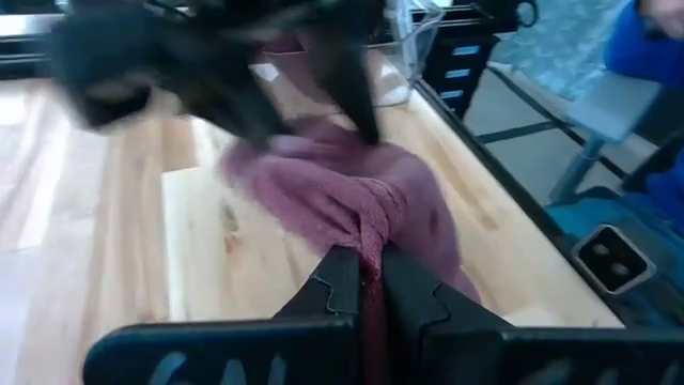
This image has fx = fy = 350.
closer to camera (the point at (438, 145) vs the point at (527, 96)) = The point at (438, 145)
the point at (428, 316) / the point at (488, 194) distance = 31 centimeters
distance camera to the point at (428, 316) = 6 centimeters
